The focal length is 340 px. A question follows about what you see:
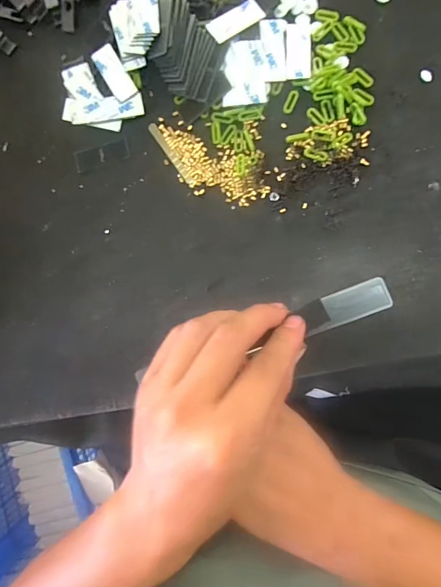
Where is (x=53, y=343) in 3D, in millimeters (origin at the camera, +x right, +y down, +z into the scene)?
(-158, 47, 319)

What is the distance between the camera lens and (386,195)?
0.911 ft

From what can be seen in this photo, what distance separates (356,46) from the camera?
279 mm

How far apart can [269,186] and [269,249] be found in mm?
54

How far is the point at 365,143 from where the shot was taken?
0.278 metres

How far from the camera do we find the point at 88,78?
11.93 inches

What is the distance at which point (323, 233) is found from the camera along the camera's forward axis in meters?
0.284

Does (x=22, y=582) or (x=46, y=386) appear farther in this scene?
(x=46, y=386)

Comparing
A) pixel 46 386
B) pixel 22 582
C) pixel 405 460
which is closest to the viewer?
pixel 22 582

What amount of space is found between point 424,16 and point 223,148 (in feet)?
0.632

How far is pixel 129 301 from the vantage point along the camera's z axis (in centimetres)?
30.7

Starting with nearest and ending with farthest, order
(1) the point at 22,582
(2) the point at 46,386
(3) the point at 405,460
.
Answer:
(1) the point at 22,582 → (2) the point at 46,386 → (3) the point at 405,460

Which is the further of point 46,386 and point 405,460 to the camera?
point 405,460

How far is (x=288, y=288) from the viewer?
0.287 m

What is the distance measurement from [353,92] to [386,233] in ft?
0.387

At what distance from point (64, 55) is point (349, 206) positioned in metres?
0.293

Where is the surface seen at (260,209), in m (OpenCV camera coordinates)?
(0.034, -0.072, 0.290)

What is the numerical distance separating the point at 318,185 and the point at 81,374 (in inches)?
10.63

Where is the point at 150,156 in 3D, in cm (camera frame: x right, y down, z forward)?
(-6.3, -12.3, 30.3)

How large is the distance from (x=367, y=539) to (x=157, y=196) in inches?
11.97

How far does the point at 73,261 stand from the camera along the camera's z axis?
1.028 feet

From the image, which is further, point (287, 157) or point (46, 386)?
point (46, 386)

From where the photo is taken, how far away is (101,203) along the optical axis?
310 millimetres
